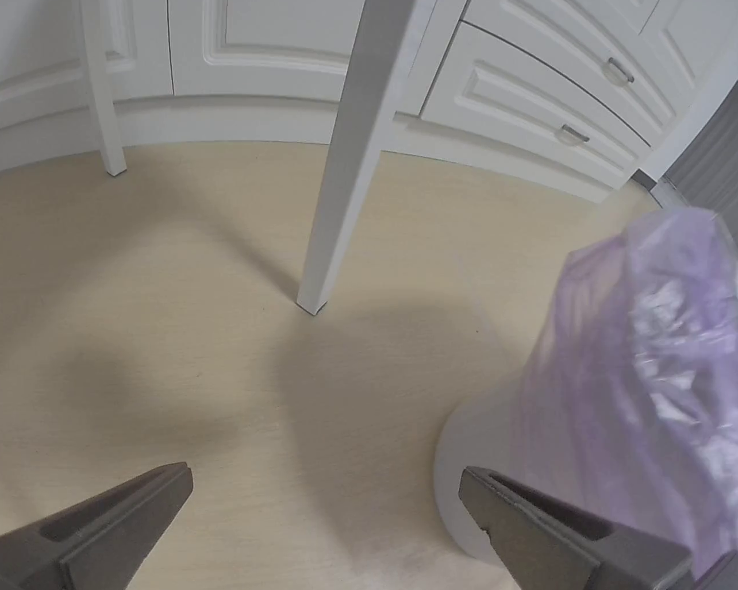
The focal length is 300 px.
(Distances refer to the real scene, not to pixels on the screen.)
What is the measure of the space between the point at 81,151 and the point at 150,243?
29.5 centimetres

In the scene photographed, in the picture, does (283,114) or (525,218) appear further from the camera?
(525,218)

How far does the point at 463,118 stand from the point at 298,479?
623mm

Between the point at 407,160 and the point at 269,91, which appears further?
the point at 407,160

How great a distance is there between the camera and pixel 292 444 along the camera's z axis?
0.23 metres

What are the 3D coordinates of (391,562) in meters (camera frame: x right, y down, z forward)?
(0.028, 0.224, 0.193)

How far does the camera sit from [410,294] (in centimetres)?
36.7

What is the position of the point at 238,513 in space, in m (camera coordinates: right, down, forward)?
(-0.098, 0.171, 0.180)

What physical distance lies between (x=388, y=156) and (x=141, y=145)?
0.44 m

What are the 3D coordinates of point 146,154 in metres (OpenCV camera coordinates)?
(-0.344, -0.236, 0.371)

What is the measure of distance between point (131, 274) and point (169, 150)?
0.847 feet

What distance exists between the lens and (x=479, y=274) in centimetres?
43.5

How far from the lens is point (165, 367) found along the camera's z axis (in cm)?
22.3

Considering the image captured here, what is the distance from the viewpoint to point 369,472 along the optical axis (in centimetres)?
23.3

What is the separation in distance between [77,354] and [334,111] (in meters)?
0.50

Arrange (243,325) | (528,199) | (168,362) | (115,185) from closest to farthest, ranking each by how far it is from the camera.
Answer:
(168,362)
(243,325)
(115,185)
(528,199)

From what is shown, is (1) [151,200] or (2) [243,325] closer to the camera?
(2) [243,325]

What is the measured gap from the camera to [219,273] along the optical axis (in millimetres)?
296

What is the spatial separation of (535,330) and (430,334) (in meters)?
0.19

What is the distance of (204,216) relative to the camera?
33.6cm

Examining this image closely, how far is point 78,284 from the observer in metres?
0.23

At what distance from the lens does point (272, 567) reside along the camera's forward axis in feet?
0.54

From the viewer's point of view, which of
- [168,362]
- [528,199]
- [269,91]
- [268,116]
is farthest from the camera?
[528,199]
